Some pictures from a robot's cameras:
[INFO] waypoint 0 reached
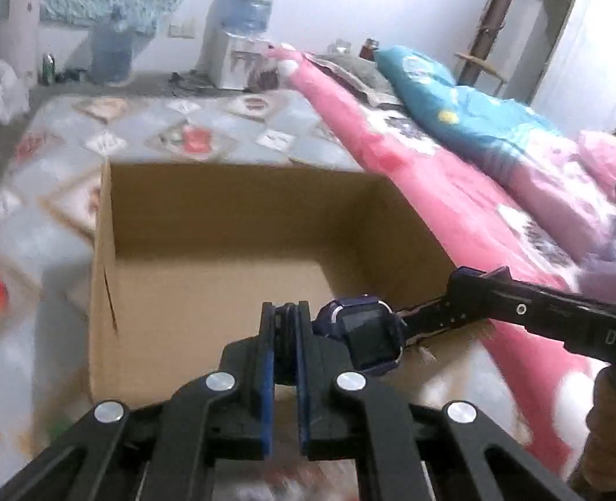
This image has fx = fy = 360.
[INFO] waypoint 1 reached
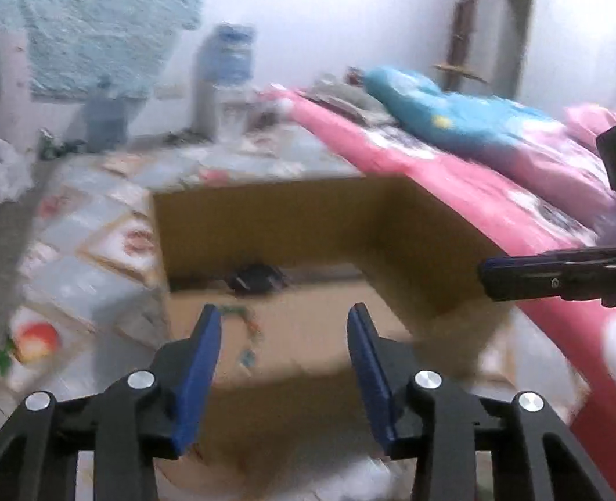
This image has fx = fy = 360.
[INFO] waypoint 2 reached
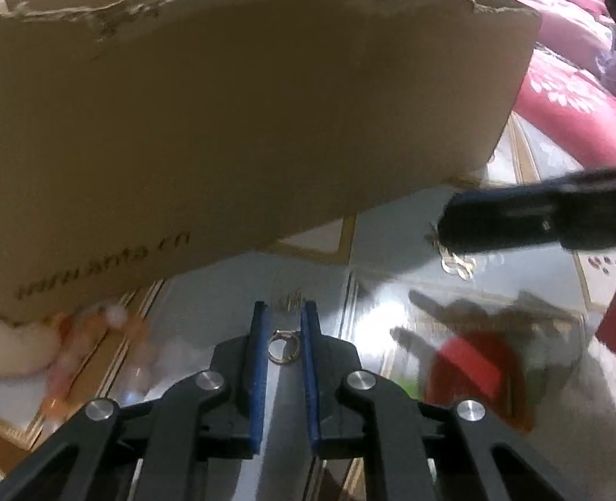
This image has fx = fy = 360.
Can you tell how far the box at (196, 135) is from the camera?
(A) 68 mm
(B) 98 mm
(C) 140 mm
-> B
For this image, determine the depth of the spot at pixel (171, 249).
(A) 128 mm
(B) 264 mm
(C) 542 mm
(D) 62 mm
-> A
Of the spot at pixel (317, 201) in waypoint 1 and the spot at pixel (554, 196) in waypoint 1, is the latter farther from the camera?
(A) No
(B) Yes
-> B
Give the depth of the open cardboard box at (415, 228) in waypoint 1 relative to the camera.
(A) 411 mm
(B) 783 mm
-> A
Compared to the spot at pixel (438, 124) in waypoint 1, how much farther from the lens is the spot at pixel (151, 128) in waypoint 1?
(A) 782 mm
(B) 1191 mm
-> B
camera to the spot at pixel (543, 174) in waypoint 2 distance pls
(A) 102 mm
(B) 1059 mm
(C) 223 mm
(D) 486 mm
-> C
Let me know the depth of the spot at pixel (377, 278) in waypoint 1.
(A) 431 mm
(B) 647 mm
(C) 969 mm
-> A
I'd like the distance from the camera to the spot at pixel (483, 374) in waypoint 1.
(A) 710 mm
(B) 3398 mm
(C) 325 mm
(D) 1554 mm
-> C
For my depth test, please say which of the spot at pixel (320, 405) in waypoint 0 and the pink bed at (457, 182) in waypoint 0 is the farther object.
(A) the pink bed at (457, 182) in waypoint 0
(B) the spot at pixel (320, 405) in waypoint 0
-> A
